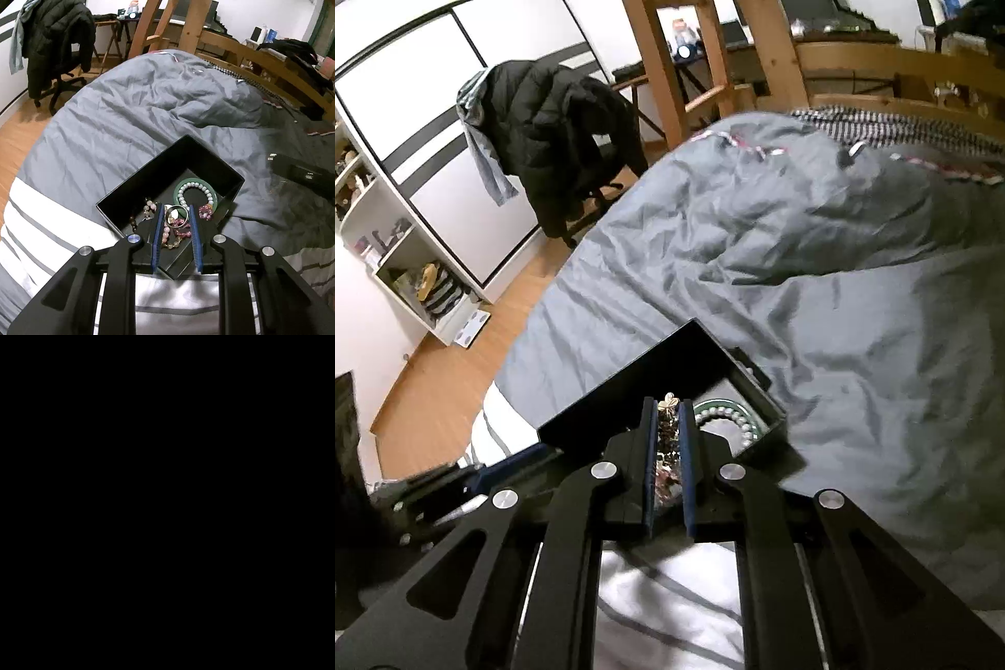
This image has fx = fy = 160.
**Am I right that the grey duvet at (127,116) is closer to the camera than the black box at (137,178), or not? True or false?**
False

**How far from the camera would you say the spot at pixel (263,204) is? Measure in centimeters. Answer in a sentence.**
The camera sees the spot at pixel (263,204) at a depth of 25.8 centimeters.

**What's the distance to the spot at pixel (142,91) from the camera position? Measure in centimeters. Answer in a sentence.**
The spot at pixel (142,91) lies at roughly 34.2 centimeters from the camera.

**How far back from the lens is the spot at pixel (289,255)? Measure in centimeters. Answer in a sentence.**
From the viewpoint of this photo, the spot at pixel (289,255) is 21.4 centimeters away.

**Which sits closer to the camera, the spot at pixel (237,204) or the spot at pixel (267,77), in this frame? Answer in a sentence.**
Comparing the spot at pixel (237,204) and the spot at pixel (267,77), the smaller distance from the camera belongs to the spot at pixel (237,204).

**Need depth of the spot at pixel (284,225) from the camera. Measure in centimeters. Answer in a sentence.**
The spot at pixel (284,225) lies at roughly 24.3 centimeters from the camera.

